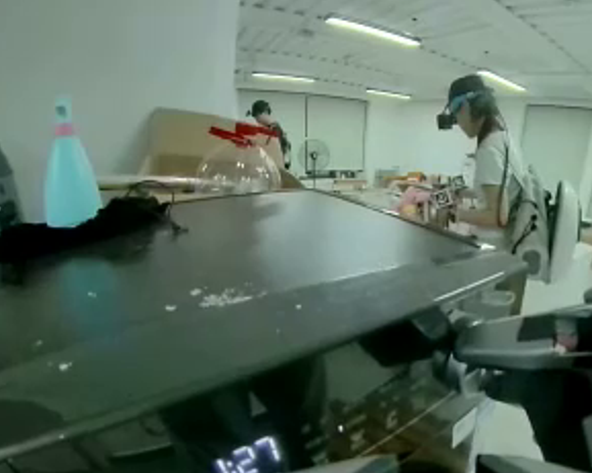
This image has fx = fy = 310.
Tell me if pixel 238,402 is beyond 0.06 meters from the camera. (yes/no) Yes
Tell me if pixel 455,388 is beyond 0.1 meters from the camera. (yes/no) Yes
Tell me if pixel 203,95 is beyond 0.7 meters from the camera. (yes/no) Yes
Tell me if pixel 257,195 is beyond 0.5 meters from the camera. (yes/no) Yes
Tell me if pixel 590,447 is beyond 0.057 meters from the camera. (yes/no) Yes
